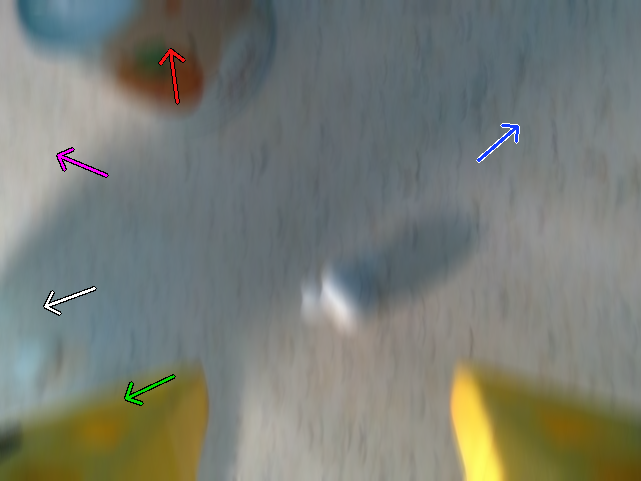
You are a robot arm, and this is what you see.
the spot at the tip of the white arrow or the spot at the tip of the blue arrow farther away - the spot at the tip of the white arrow
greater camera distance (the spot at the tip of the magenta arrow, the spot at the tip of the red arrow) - the spot at the tip of the magenta arrow
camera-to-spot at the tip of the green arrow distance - 3.0 inches
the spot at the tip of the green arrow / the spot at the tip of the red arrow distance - 4.6 inches
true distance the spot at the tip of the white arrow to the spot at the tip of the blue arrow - 9.4 inches
